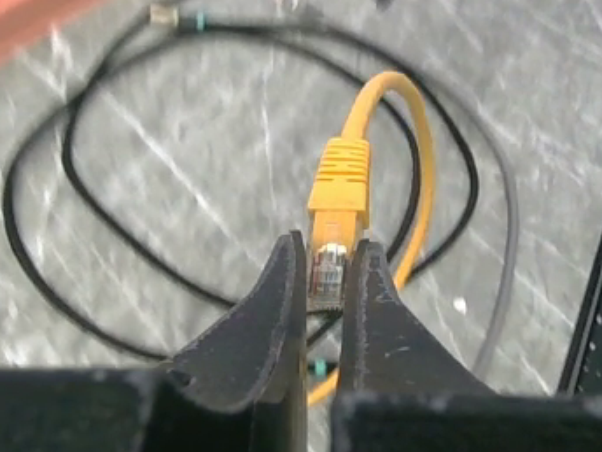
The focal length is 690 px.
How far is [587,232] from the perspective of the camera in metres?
0.47

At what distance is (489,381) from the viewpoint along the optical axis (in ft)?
1.35

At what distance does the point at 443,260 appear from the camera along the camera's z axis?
45.4cm

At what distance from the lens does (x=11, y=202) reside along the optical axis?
46.1 cm

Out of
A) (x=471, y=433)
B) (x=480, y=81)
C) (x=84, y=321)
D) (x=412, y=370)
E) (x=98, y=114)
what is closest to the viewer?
(x=471, y=433)

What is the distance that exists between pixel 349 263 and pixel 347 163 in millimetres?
36

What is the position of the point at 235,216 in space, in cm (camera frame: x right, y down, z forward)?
(-4.3, -0.7, 46.6)

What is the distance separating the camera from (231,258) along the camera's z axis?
0.45 m

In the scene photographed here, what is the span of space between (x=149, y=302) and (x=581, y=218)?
0.30m

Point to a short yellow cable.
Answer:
[340,176]

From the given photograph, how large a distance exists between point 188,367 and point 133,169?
0.42 metres

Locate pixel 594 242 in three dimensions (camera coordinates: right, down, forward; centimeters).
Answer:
(20.6, 1.2, 46.7)

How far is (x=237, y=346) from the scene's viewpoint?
0.298ft

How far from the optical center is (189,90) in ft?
1.72

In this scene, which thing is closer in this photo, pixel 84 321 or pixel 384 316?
pixel 384 316

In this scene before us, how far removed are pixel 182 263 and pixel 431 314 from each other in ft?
0.53

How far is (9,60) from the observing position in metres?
0.53

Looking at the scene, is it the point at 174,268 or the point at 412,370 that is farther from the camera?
the point at 174,268
